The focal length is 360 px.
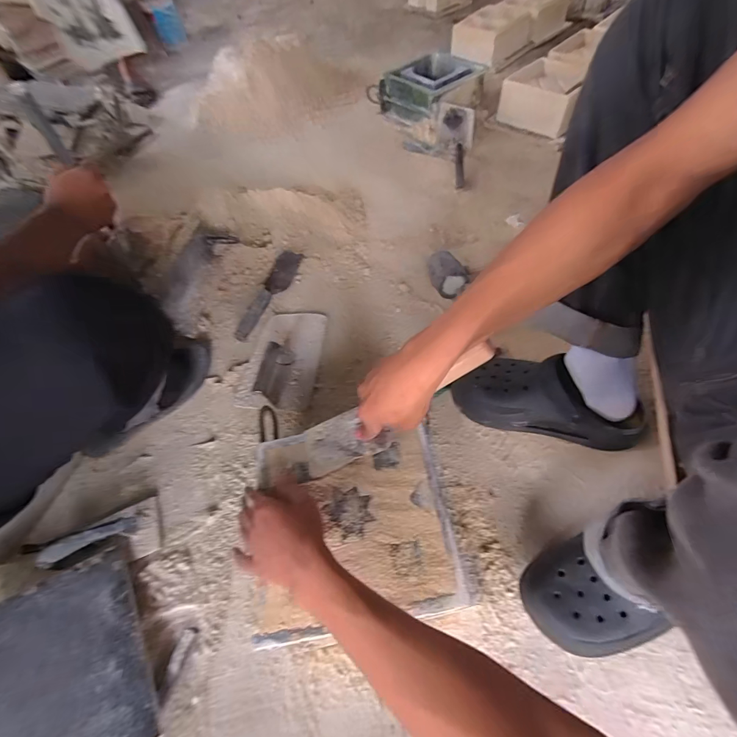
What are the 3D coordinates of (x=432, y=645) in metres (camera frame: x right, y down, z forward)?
(0.048, 0.205, 0.267)

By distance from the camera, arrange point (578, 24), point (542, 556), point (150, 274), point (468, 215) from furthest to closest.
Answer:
point (578, 24) > point (468, 215) > point (150, 274) > point (542, 556)

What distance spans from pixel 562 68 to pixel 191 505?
5.214 feet

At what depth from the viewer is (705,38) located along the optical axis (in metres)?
0.324

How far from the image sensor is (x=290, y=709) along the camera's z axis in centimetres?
44.9

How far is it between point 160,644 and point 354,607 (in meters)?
0.398

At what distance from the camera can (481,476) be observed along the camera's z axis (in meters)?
0.561

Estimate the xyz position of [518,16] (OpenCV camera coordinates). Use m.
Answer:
(0.577, -1.357, 1.386)

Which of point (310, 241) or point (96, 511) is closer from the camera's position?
point (96, 511)

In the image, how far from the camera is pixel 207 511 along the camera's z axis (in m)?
0.586

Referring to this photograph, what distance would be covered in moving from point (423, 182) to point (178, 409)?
2.916 ft

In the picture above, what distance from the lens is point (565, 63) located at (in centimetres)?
114.4

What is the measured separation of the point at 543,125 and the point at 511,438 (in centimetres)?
99.1

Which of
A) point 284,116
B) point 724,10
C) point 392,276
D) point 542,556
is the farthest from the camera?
point 284,116

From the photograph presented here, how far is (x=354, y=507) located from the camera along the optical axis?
0.437m

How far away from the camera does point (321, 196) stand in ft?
3.119

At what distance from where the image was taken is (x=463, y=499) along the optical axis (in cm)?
54.7

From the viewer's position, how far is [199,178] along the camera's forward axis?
129.8cm

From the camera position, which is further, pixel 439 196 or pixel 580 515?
pixel 439 196

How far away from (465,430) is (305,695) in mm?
419

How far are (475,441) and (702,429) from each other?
0.952 feet

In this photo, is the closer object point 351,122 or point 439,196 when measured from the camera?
point 439,196

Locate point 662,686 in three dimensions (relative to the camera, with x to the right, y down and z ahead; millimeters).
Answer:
(334, 361, 408)
